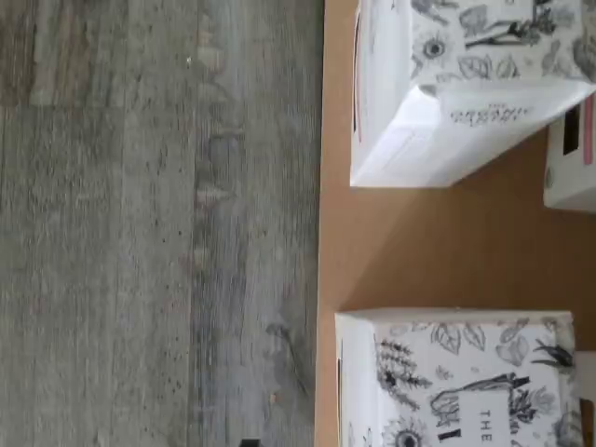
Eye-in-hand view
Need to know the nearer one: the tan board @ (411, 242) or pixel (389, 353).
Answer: pixel (389, 353)
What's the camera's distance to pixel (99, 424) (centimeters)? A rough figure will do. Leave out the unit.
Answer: 41
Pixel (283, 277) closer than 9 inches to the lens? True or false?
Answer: false
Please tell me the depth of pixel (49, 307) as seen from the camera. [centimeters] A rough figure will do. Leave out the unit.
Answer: 42
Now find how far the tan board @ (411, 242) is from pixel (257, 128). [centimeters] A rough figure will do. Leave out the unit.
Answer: 16
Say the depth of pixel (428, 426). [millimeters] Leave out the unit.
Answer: 168
